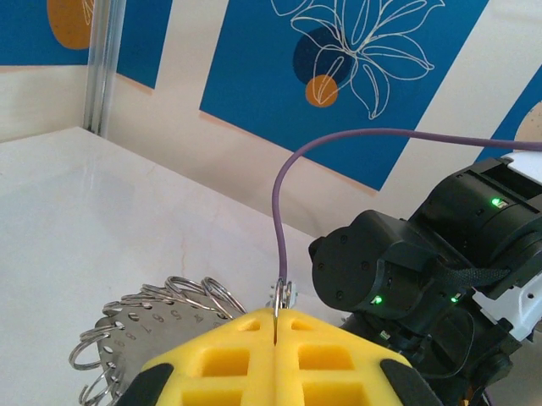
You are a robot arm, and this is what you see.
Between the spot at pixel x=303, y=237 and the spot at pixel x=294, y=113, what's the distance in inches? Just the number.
9.7
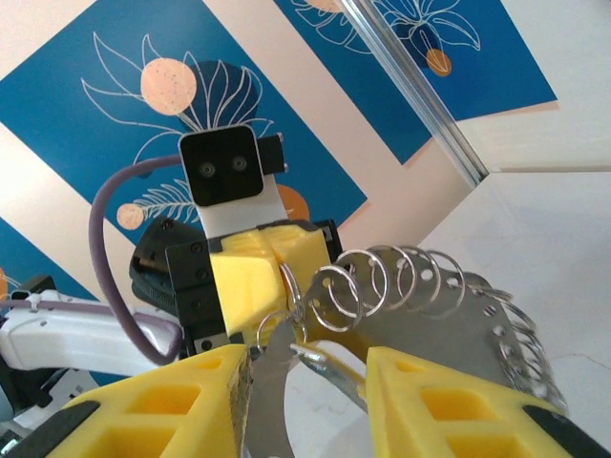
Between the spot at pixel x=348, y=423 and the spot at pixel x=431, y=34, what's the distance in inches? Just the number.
26.6
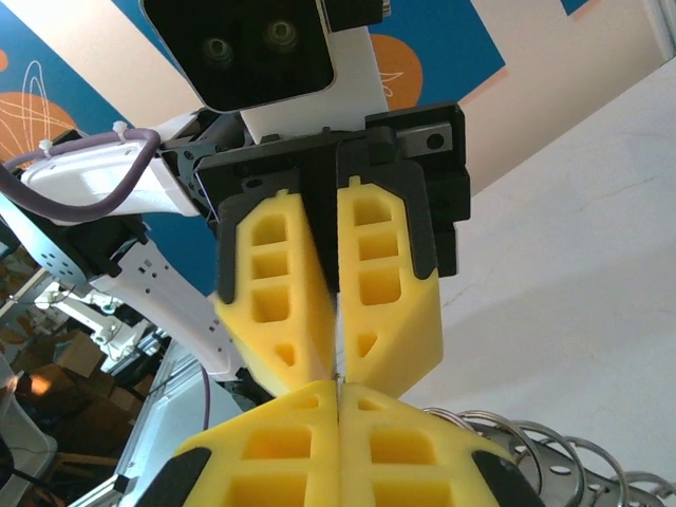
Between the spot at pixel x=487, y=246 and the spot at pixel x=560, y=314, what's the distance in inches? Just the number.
6.8
